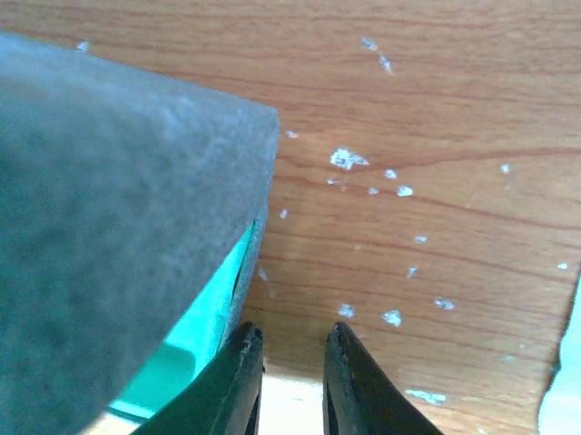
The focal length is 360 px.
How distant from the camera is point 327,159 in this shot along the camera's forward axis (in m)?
0.090

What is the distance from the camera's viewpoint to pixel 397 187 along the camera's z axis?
0.291 feet

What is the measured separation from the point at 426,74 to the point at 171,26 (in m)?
0.064

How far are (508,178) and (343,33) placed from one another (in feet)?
0.174

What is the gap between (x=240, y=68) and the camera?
0.088 m

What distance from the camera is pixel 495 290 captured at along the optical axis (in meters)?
0.090

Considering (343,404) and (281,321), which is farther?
(281,321)

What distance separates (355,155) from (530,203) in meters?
0.044

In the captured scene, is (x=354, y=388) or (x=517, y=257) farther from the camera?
(x=517, y=257)

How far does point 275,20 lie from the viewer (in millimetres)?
86

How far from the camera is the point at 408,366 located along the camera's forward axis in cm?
9.6

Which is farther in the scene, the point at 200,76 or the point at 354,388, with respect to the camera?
the point at 200,76

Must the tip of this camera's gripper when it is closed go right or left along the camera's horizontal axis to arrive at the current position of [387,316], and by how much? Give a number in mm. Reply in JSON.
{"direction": "right", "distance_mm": 24}

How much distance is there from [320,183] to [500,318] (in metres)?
0.058

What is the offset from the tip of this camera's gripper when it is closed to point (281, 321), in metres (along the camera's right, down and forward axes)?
(-0.004, -0.004, 0.002)

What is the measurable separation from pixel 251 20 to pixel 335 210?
0.051 m

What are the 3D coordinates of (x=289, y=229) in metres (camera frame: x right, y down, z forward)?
(0.000, 0.004, 0.093)

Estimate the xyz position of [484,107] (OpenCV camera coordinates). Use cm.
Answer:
(4.6, -2.6, 8.4)

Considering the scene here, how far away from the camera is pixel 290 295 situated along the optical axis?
0.096m

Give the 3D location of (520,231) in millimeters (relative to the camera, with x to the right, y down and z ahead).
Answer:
(57, 4, 87)

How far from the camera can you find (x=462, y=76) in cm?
8.3

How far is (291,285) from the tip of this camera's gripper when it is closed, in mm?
14

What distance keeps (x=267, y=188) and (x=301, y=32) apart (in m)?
0.039

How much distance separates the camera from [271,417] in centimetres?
10.3

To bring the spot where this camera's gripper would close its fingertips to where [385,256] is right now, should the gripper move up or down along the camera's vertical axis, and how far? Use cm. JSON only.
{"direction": "up", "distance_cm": 2.2}
